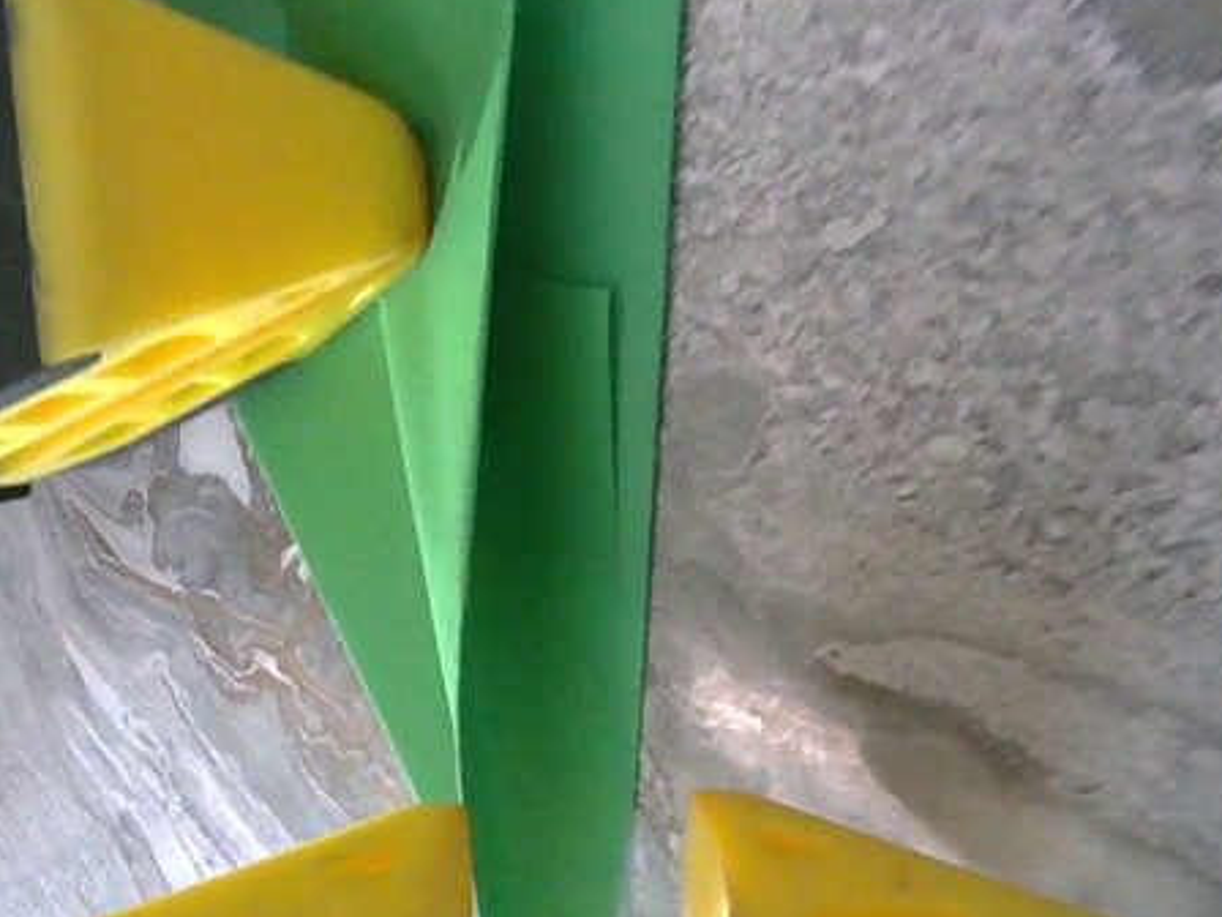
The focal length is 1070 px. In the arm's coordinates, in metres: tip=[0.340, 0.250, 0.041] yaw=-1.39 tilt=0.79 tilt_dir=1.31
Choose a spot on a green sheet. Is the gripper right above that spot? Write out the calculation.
Green sheet: at (484, 574)
Spot straight below the gripper: (733, 760)
Gap right in the picture ~ -0.032 m
Gap up in the picture ~ 0.016 m
Picture right, in the arm's axes = (cos(yaw), sin(yaw)) = (cos(-1.39), sin(-1.39)) = (0.180, -0.984)
Picture up, in the arm's axes = (-sin(yaw), cos(yaw)) = (0.984, 0.180)
Move = gap right * picture right + gap up * picture up = -0.032 * (0.180, -0.984) + 0.016 * (0.984, 0.180) = (0.010, 0.034) m
New position = tip + move = (0.340, 0.250) + (0.010, 0.034) = (0.350, 0.284) m
Length of the move = sqrt(0.010**2 + 0.034**2) = 0.035 m
Lined up (within 0.02 m)? 0.035 >= 0.02, so no
